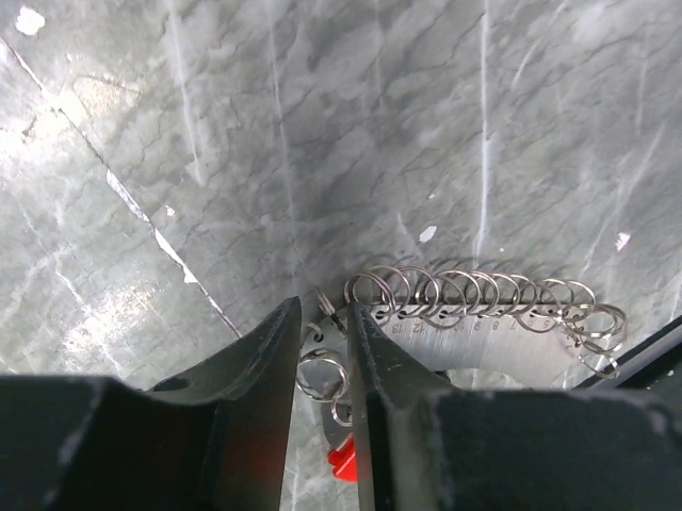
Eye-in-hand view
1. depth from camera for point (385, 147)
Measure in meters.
0.151
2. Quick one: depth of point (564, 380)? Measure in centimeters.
22.6
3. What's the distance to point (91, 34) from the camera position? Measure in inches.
4.6
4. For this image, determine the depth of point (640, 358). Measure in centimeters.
24.4
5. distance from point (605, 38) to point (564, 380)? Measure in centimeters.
16.7
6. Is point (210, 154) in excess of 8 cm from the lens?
Yep.
